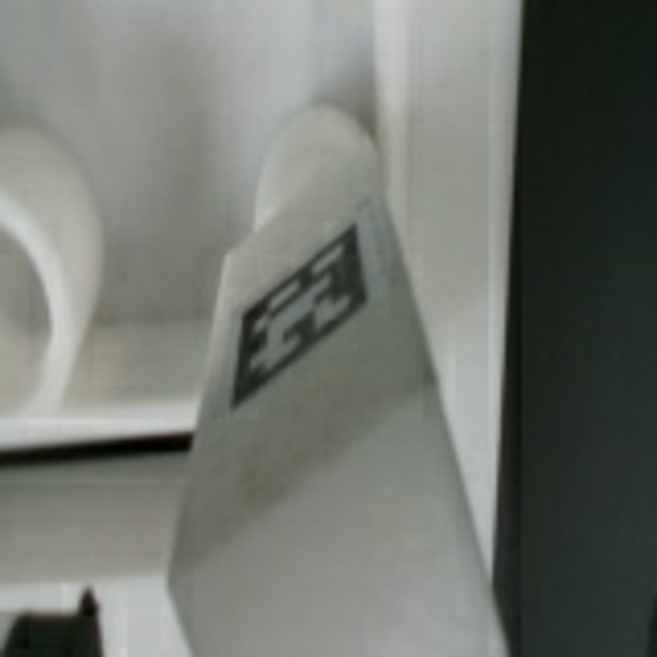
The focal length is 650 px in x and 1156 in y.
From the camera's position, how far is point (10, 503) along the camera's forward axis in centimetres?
15.9

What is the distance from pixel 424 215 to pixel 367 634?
0.068 metres

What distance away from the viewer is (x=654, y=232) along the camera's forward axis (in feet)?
0.542

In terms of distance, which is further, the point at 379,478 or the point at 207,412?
the point at 207,412

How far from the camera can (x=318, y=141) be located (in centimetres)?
14.2

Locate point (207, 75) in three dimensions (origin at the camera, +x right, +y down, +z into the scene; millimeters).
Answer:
(-28, -32, 148)

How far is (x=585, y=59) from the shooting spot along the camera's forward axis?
0.504 feet

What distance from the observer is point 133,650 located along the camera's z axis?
6.05 inches

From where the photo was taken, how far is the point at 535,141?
0.157m

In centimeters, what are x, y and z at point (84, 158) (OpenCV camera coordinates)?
(-5.7, -2.2, 15.1)

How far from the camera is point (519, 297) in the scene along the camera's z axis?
0.167 m

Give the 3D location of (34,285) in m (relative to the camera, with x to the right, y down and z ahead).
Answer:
(-0.071, -0.006, 0.157)

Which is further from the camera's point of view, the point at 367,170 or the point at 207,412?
the point at 367,170

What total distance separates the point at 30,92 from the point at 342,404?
0.347ft

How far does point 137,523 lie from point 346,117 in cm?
7.4

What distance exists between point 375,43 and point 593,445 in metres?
0.088

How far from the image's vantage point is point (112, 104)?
14.8 centimetres

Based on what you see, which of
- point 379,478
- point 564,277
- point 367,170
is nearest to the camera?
point 379,478

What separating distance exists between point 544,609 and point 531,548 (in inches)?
0.53

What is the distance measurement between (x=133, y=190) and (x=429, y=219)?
0.231 feet

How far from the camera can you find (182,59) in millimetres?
146

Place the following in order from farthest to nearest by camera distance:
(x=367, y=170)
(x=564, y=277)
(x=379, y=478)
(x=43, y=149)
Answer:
(x=564, y=277) → (x=43, y=149) → (x=367, y=170) → (x=379, y=478)
